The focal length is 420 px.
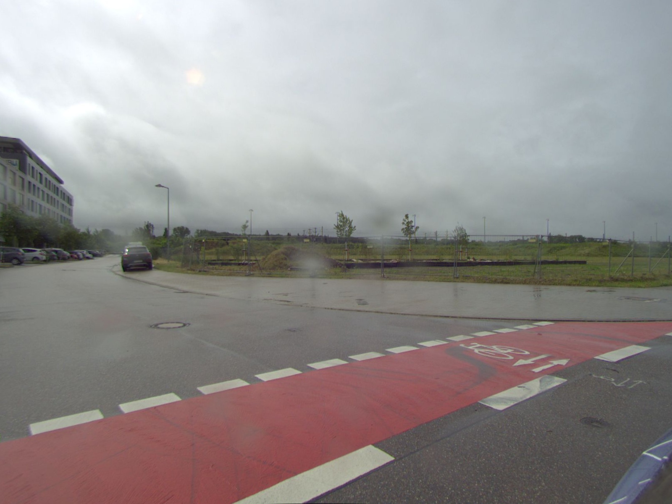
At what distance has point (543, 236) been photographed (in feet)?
59.2

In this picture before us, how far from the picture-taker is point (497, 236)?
744 inches

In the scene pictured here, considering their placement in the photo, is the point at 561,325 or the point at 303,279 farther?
the point at 303,279

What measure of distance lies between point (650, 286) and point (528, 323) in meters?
11.7

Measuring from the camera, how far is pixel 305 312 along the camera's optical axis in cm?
983

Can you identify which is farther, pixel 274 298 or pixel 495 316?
pixel 274 298

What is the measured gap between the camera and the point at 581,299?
11906 mm

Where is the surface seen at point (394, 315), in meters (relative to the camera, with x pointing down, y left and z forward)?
(1.37, -1.29, 9.40)

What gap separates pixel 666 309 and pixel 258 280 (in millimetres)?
14535

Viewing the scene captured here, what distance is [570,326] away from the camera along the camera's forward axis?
8.29m

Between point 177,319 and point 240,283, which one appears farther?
point 240,283

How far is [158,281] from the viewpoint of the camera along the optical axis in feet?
64.6

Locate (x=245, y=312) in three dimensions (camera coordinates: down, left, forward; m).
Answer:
(1.36, 2.13, 9.73)

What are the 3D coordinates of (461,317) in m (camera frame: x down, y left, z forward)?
(1.38, -2.74, 9.26)

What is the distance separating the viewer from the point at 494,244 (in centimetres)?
1901

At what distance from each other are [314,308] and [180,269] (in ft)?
54.7

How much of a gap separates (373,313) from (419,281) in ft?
29.2

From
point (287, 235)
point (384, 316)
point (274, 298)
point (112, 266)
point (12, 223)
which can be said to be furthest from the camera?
point (12, 223)

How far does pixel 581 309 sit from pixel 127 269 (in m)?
26.9

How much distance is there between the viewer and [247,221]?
5451cm

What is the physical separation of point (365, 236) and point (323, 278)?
9.41ft

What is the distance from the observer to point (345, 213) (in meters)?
51.9

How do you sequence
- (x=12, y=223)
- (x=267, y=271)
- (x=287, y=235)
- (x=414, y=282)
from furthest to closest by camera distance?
(x=12, y=223), (x=267, y=271), (x=287, y=235), (x=414, y=282)
